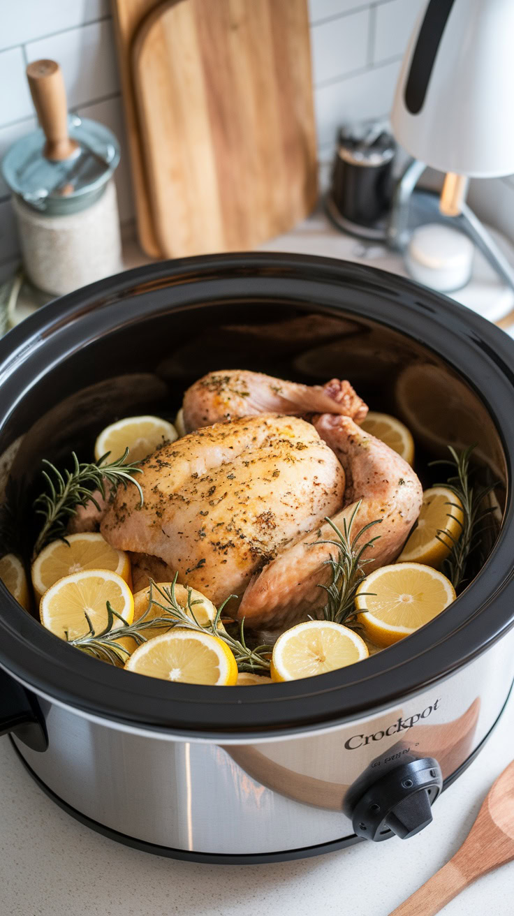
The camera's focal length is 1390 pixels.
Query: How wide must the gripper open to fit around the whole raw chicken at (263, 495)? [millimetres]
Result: 164 mm
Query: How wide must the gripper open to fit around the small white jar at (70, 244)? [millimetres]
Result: 80 mm
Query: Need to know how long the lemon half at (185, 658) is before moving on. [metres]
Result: 0.060 m
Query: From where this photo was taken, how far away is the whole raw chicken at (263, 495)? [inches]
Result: 34.8 in
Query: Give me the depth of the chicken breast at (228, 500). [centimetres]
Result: 88.0 cm
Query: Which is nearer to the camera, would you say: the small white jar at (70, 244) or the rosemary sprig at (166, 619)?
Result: The rosemary sprig
